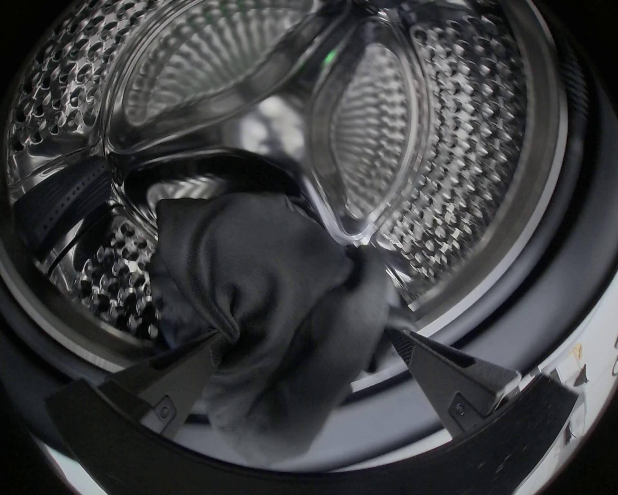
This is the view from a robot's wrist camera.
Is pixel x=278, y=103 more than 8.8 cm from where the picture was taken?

yep

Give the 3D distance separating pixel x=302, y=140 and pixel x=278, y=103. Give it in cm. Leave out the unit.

5

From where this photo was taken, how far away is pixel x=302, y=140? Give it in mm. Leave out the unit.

174

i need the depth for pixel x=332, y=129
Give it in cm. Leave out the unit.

18

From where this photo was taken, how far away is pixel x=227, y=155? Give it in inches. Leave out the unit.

7

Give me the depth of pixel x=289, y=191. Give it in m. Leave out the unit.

0.22

